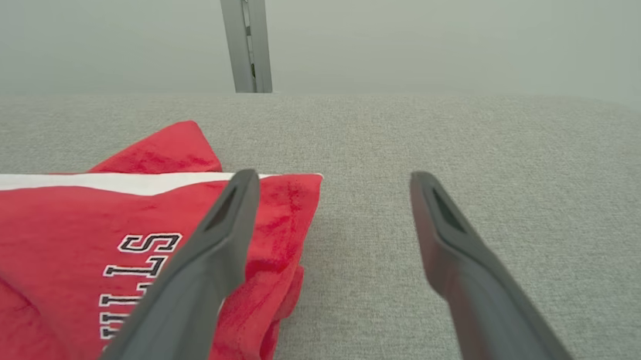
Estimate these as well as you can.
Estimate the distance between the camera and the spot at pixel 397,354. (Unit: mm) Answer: 195 mm
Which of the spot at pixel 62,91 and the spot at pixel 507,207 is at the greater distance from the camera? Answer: the spot at pixel 62,91
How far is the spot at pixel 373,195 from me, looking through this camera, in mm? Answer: 284 mm
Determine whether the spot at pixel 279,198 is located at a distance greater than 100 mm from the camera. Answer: yes
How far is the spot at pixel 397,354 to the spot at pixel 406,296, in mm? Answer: 34 mm
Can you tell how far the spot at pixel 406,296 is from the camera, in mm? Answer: 219 mm
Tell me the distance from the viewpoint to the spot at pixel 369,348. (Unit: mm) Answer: 198 mm
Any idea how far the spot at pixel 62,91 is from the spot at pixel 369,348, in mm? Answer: 838 mm
